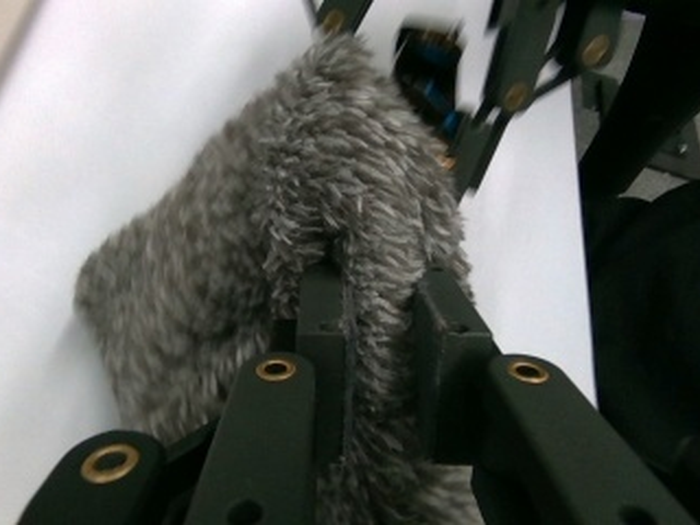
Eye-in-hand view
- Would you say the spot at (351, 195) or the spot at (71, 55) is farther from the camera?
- The spot at (71, 55).
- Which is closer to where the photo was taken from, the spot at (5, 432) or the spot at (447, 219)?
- The spot at (447, 219).
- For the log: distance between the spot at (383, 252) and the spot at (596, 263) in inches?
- 11.8 in.
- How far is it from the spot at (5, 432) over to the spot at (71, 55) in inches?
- 6.9 in.
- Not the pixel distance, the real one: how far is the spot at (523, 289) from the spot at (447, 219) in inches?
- 5.2 in.
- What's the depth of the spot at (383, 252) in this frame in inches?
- 3.4 in.
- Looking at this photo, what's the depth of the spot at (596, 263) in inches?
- 13.2 in.
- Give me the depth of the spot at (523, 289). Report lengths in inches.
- 8.5 in.
